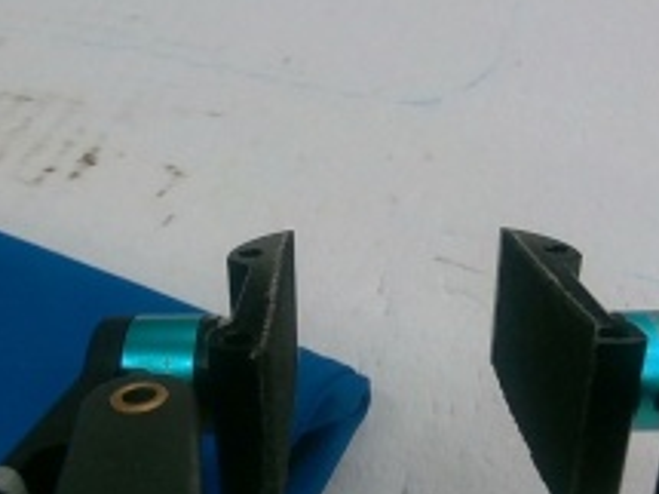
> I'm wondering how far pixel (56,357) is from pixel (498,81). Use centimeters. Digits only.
17.4
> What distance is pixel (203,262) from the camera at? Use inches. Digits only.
7.8
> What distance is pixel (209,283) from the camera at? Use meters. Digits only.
0.192
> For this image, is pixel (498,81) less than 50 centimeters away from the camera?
Yep.
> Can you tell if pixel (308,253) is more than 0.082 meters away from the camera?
Yep.
